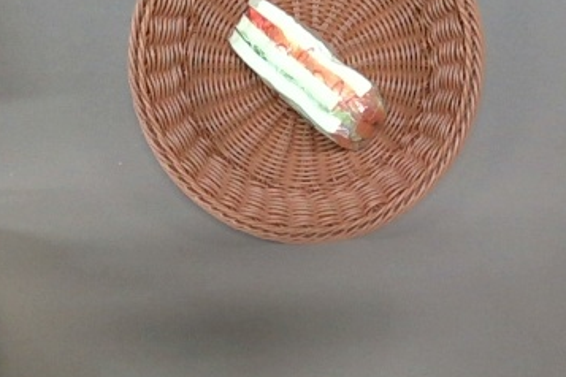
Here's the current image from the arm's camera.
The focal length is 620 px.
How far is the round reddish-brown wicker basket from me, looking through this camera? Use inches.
22.4

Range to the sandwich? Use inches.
18.3

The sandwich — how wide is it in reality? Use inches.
2.0

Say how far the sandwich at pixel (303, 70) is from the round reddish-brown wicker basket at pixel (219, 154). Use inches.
5.4

